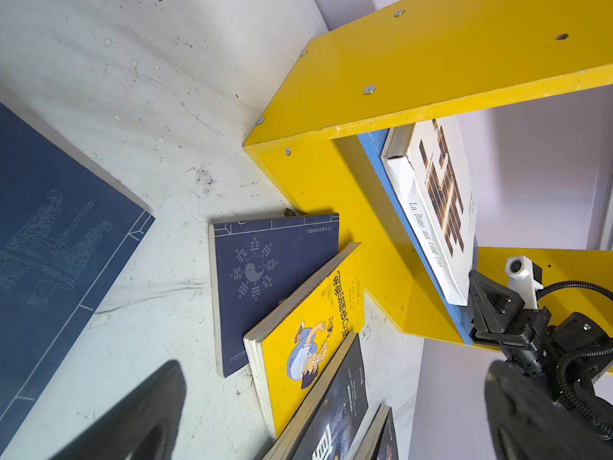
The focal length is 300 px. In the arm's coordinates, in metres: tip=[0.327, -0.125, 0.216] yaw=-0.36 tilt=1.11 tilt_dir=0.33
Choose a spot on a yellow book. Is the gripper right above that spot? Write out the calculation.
Yellow book: at (294, 342)
Where the gripper would land: (87, 316)
Gap right in the picture ≈ 0.180 m
Gap up in the picture ≈ -0.052 m
Picture right, in the arm's axes = (cos(yaw), sin(yaw)) = (cos(-0.36), sin(-0.36)) = (0.936, -0.352)
Picture up, in the arm's axes = (-sin(yaw), cos(yaw)) = (0.352, 0.936)
Move = gap right × picture right + gap up × picture up = 0.180 × (0.936, -0.352) + (-0.052) × (0.352, 0.936) = (0.150, -0.112) m
Target = tip + move = (0.327, -0.125) + (0.150, -0.112) = (0.477, -0.237) m
Length of the move = √(0.150² + (-0.112)²) = 0.187 m
Lined up (within 0.02 m)? 0.187 ≥ 0.02, so no
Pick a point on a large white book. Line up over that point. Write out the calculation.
Large white book: at (424, 160)
Where the gripper would land: (87, 316)
Gap right in the picture ≈ 0.194 m
Gap up in the picture ≈ 0.118 m
Picture right, in the arm's axes = (cos(yaw), sin(yaw)) = (cos(-0.36), sin(-0.36)) = (0.936, -0.352)
Picture up, in the arm's axes = (-sin(yaw), cos(yaw)) = (0.352, 0.936)
Move = gap right × picture right + gap up × picture up = 0.194 × (0.936, -0.352) + 0.118 × (0.352, 0.936) = (0.223, 0.042) m
Target = tip + move = (0.327, -0.125) + (0.223, 0.042) = (0.550, -0.083) m
Length of the move = √(0.223² + 0.042²) = 0.227 m
Lined up to begin with (within 0.02 m)? 0.227 ≥ 0.02, so no
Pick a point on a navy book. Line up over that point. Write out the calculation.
Navy book: at (30, 232)
Where the gripper would land: (87, 316)
Gap right in the picture ≈ -0.032 m
Gap up in the picture ≈ 0.049 m
Picture right, in the arm's axes = (cos(yaw), sin(yaw)) = (cos(-0.36), sin(-0.36)) = (0.936, -0.352)
Picture up, in the arm's axes = (-sin(yaw), cos(yaw)) = (0.352, 0.936)
Move = gap right × picture right + gap up × picture up = -0.032 × (0.936, -0.352) + 0.049 × (0.352, 0.936) = (-0.013, 0.057) m
Target = tip + move = (0.327, -0.125) + (-0.013, 0.057) = (0.314, -0.068) m
Length of the move = √((-0.013)² + 0.057²) = 0.058 m
Lined up to begin with (within 0.02 m)? 0.058 ≥ 0.02, so no
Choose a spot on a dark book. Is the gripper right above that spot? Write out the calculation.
Dark book: at (309, 451)
Where the gripper would land: (87, 316)
Gap right in the picture ≈ 0.215 m
Gap up in the picture ≈ -0.172 m
Picture right, in the arm's axes = (cos(yaw), sin(yaw)) = (cos(-0.36), sin(-0.36)) = (0.936, -0.352)
Picture up, in the arm's axes = (-sin(yaw), cos(yaw)) = (0.352, 0.936)
Move = gap right × picture right + gap up × picture up = 0.215 × (0.936, -0.352) + (-0.172) × (0.352, 0.936) = (0.141, -0.237) m
Target = tip + move = (0.327, -0.125) + (0.141, -0.237) = (0.468, -0.362) m
Length of the move = √(0.141² + (-0.237)²) = 0.276 m
Lined up (within 0.02 m)? 0.276 ≥ 0.02, so no
